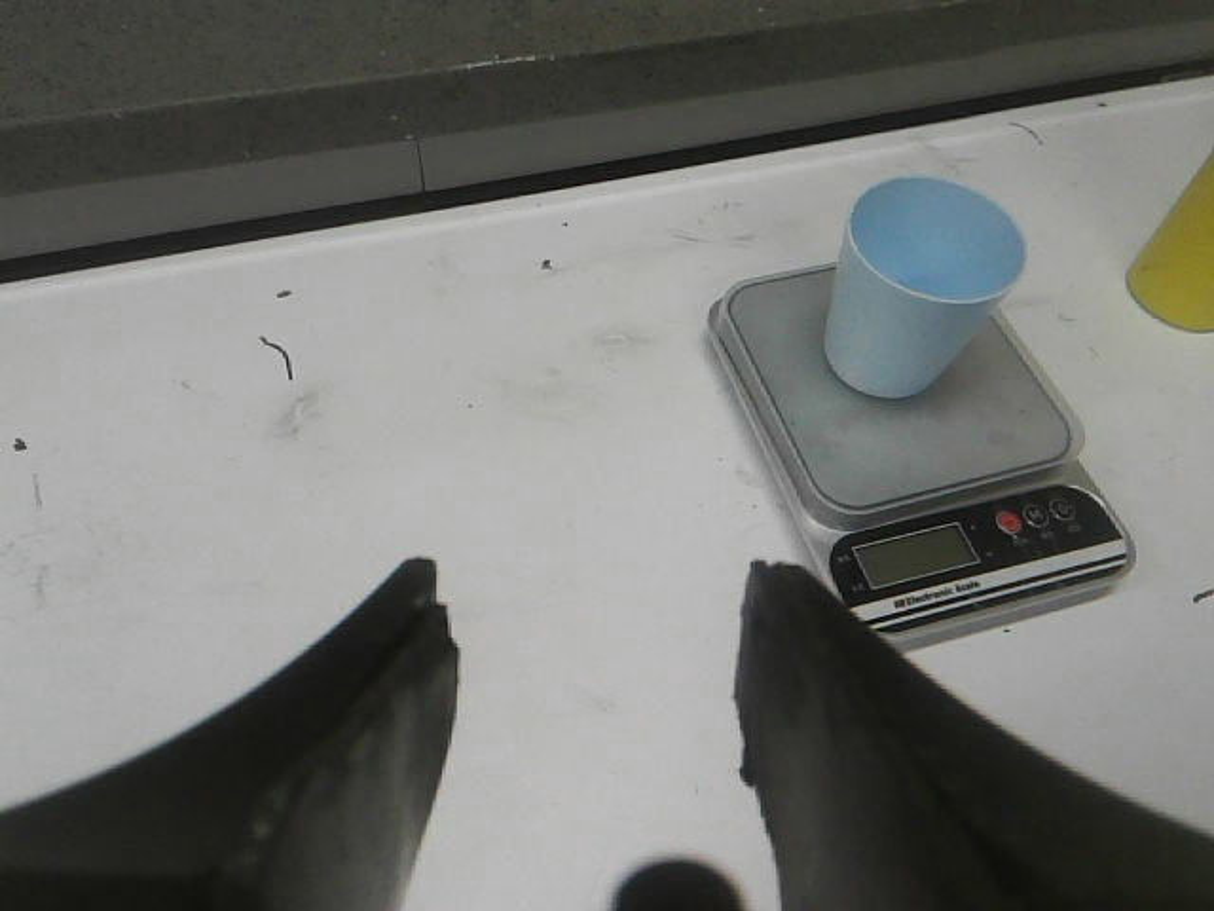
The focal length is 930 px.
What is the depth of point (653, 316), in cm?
52.1
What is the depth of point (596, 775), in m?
0.37
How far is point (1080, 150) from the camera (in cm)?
62.7
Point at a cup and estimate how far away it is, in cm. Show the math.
Position in the image: (934, 255)
Edges: (840, 376), (971, 190)
Apparent span = sqrt((971 - 840)^2 + (376 - 190)^2) = 228 px
Physical span ≈ 10.0 cm
Depth = focal length * physical span / apparent span = 930 * 10.0 / 228 = 40.8 cm
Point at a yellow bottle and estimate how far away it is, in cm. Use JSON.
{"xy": [1169, 279], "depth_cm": 52.7}
